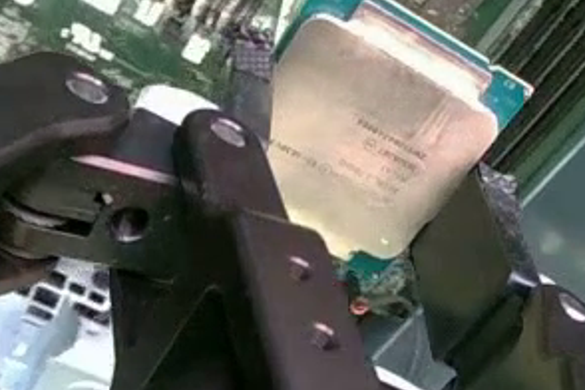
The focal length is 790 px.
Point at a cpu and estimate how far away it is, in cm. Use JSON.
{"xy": [379, 128], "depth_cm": 14.4}
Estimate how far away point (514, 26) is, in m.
0.29
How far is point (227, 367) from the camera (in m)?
0.08
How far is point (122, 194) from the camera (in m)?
0.10
